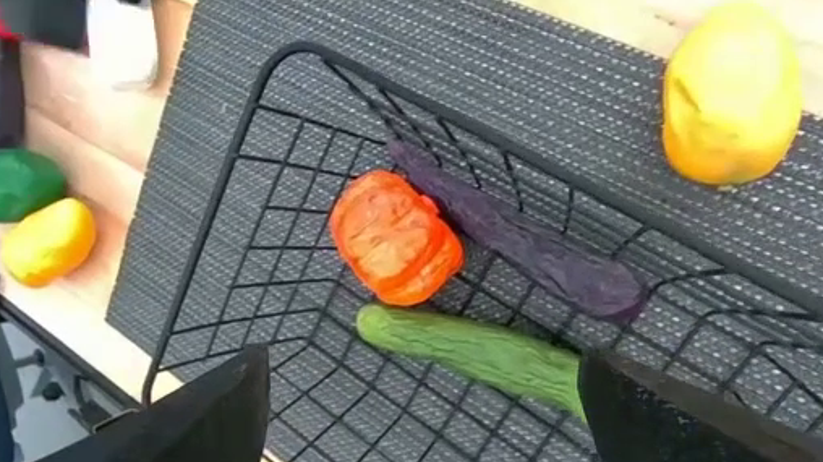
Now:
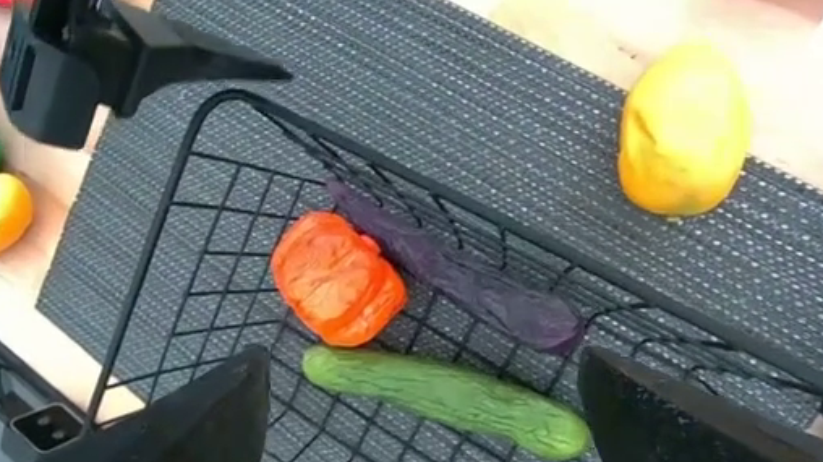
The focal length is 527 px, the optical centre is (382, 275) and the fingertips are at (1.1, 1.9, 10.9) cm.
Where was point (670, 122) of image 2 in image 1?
[714, 89]
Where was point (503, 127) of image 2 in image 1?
[540, 109]
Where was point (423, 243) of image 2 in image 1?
[483, 205]
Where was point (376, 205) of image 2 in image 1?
[436, 165]
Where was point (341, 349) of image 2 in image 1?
[395, 308]
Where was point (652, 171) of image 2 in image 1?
[698, 140]
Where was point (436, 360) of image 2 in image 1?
[489, 323]
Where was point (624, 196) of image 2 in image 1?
[671, 169]
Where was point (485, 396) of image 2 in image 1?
[538, 361]
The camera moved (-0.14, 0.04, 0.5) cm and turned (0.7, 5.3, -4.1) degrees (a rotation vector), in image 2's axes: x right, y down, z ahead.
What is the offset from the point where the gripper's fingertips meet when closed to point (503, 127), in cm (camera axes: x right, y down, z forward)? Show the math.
In image 1: (540, 109)
Lens distortion: small
Without the rotation = (540, 109) rotated by (-0.7, -5.3, 4.1) degrees = (499, 130)
Parallax in x = 499 − 503 = -4 px, too small to triangulate
Depth ≈ 30.6 cm
Right of the camera = (x − centre x) × depth / focal length = (503 − 382) × 30.6 / 527 = 7.0 cm
Down from the camera = (y − centre y) × depth / focal length = (127 − 275) × 30.6 / 527 = -8.6 cm
From the fingertips = (right, down, depth) − fingertips = (7.0, -8.6, 30.6) − (1.1, 1.9, 10.9) = (5.9, -10.5, 19.7) cm
Between the fingers? no
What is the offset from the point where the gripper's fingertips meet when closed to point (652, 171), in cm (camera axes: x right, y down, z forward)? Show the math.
In image 1: (698, 140)
Lens distortion: small, but the shift is too small to rely on once the turn is undone
Depth ≈ 24.2 cm
Right of the camera ≈ 12.5 cm
Down from the camera ≈ -4.9 cm
From the fingertips = (right, down, depth) − fingertips = (12.5, -4.9, 24.2) − (1.1, 1.9, 10.9) = (11.4, -6.8, 13.3) cm
Between the fingers? no
